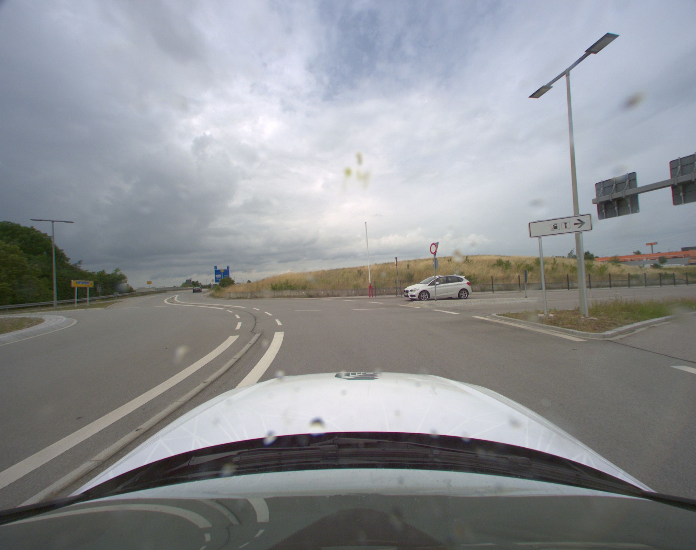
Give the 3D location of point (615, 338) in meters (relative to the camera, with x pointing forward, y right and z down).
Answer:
(5.67, 5.72, 1.40)

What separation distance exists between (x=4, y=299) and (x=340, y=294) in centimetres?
3866

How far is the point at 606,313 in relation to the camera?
27.5 feet

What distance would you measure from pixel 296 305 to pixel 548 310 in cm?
1323

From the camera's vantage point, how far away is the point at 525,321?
7714mm

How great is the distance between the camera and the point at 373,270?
36.0 m

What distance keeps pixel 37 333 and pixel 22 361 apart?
4677mm

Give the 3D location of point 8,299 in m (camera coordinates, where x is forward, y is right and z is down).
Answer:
(29.71, -39.22, 2.96)

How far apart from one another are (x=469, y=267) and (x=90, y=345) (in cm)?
3906

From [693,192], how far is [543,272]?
69.4 feet

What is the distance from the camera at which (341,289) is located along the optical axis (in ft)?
89.3

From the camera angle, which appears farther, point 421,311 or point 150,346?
point 421,311

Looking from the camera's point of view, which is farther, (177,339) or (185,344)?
(177,339)

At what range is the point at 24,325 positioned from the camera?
1134cm

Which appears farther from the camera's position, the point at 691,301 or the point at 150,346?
the point at 691,301

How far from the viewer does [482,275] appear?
32359 mm

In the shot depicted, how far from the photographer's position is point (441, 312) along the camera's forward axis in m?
10.6

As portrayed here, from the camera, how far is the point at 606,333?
19.4 feet

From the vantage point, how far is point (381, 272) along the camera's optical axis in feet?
103

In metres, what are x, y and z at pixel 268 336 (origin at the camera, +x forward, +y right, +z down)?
(7.17, -2.31, 1.72)

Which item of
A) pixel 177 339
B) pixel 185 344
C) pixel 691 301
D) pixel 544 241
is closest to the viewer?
pixel 185 344

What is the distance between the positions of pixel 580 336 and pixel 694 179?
2022cm

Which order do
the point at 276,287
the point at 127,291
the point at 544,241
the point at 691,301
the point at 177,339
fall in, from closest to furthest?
the point at 177,339 → the point at 544,241 → the point at 691,301 → the point at 276,287 → the point at 127,291
